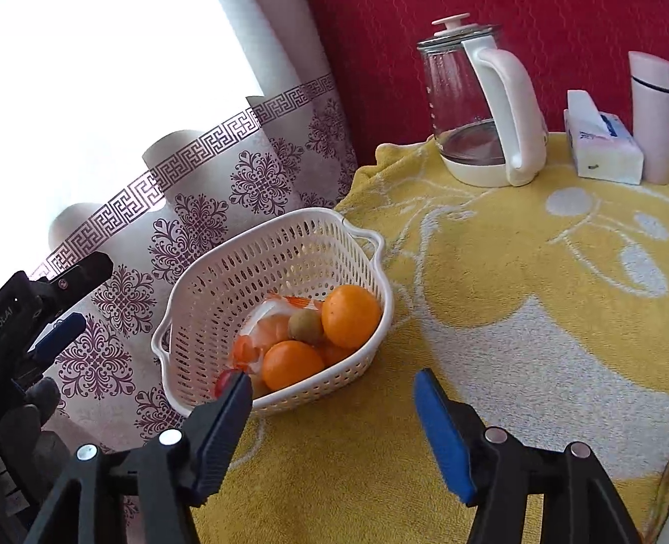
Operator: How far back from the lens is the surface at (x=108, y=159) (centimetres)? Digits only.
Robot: 34.6
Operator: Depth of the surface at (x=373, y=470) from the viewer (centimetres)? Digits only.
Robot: 15.5
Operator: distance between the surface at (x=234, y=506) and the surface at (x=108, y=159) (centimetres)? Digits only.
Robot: 46.6
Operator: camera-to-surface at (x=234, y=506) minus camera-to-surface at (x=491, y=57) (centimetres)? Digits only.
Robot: -5.5
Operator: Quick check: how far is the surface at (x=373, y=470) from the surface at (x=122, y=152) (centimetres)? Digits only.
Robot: 48.3
